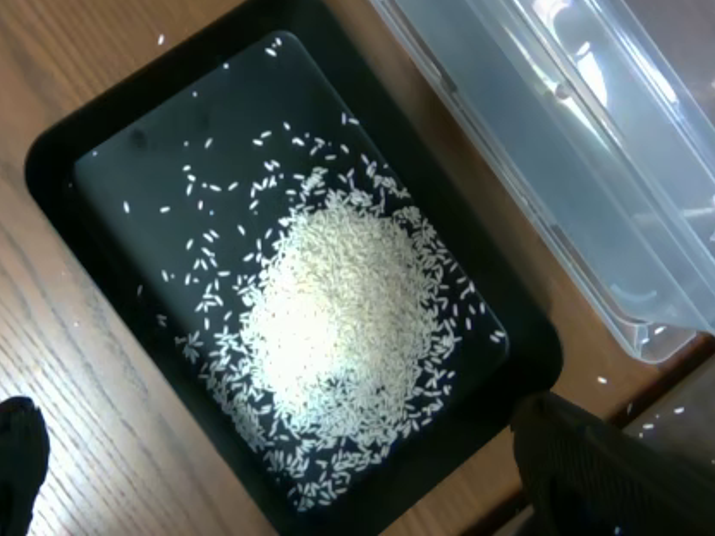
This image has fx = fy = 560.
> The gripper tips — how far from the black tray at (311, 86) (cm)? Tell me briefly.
Straight-line range from the fingertips to the black tray at (311, 86): 27.3 cm.
